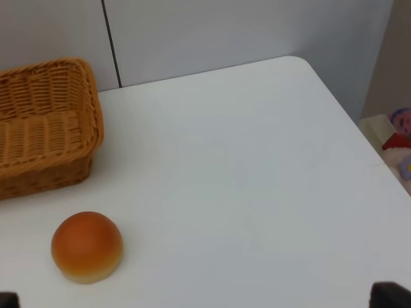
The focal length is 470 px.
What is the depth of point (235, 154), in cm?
58.2
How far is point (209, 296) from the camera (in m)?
0.440
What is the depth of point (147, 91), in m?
0.702
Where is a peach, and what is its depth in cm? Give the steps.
Location: (86, 246)
Edge pixels: (56, 263), (119, 231)
Span in the image = sqrt((119 - 56)**2 + (263 - 231)**2) = 71 px
True span ~ 6.7 cm
Distance = focal length * true span / span in the image = 470 * 6.7 / 71 = 44.4 cm
